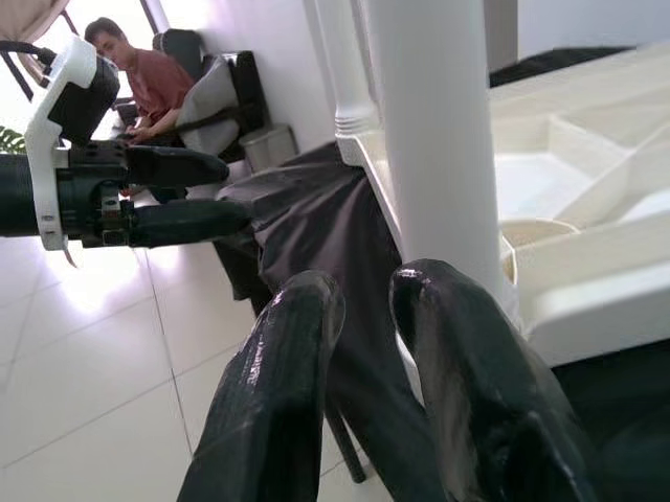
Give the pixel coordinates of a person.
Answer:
(141, 88)

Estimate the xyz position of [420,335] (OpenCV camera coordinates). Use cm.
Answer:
(1.7, 1.8, 8.5)

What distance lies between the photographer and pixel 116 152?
256mm

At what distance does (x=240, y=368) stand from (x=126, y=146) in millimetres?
264

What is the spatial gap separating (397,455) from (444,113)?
161 mm

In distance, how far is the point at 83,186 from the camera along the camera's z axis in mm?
236

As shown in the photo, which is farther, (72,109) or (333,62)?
(333,62)

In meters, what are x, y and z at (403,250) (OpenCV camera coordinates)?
(0.028, 0.002, 0.169)

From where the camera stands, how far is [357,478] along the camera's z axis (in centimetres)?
86.1

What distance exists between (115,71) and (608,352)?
0.304 m

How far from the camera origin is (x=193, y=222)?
10.59 inches

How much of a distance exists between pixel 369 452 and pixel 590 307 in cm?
12.9

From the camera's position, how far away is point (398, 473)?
19.9 cm

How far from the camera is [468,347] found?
6.4 cm

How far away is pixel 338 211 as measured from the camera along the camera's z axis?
0.431 m

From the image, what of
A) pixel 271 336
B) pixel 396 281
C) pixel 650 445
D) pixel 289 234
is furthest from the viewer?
pixel 289 234

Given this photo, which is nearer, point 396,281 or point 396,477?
point 396,281

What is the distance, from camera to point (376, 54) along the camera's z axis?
5.22 inches
